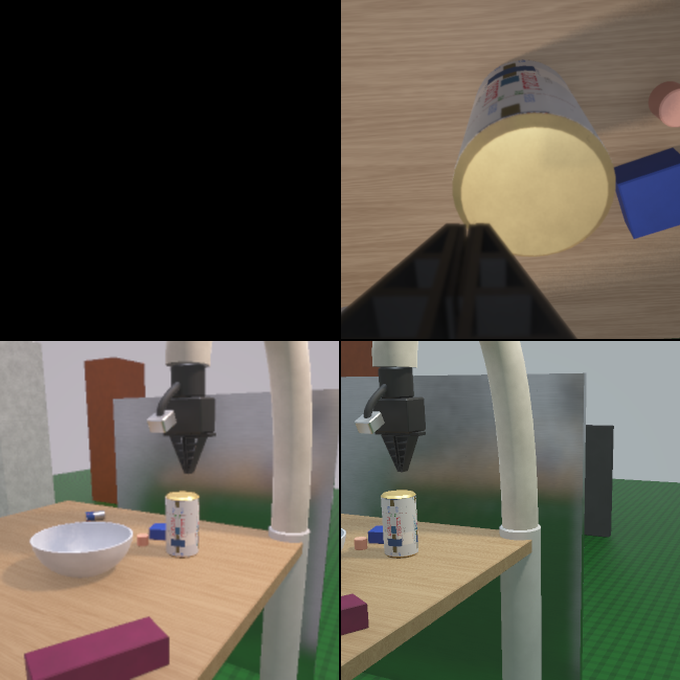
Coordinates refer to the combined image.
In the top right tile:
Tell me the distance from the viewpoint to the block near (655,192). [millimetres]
around 257 millimetres
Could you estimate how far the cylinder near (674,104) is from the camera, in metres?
around 0.233 metres
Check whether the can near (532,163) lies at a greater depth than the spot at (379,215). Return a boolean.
false
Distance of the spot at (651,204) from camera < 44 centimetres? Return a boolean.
true
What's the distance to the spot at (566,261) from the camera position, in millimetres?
around 316 millimetres
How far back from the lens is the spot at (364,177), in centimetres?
around 27.9 centimetres
